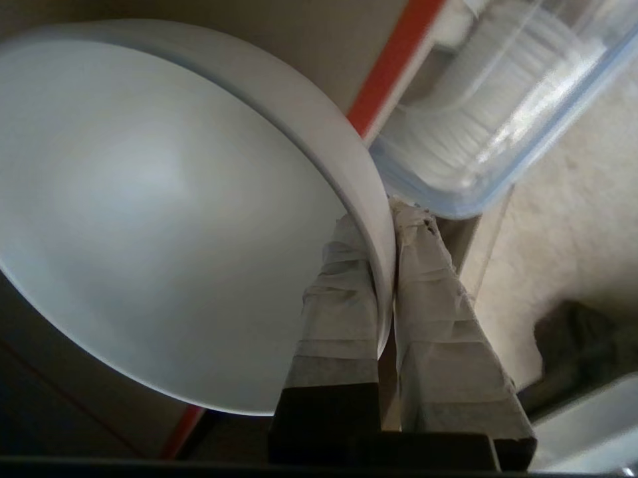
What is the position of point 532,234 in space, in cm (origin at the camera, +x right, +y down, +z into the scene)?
(32.6, -0.7, 63.4)

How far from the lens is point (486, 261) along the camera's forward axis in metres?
0.692

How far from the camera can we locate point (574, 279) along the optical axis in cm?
63.2

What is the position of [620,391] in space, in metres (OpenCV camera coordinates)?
(0.316, 0.160, 0.426)

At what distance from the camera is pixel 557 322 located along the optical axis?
2.038ft

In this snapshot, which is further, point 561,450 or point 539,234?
point 539,234

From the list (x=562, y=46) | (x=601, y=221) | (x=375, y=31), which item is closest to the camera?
(x=375, y=31)

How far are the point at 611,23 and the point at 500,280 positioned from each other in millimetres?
493

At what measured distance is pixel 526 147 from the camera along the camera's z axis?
0.311 metres

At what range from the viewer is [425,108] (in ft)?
1.146

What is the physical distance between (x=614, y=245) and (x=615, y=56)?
41.8 centimetres

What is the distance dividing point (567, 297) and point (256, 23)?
2.197 ft

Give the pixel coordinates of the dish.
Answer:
[139,212]

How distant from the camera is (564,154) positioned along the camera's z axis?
22.22 inches

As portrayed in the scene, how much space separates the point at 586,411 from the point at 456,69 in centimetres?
39.9

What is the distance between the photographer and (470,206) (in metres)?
0.342

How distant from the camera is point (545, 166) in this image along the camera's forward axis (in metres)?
0.582

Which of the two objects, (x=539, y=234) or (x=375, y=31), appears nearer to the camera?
(x=375, y=31)
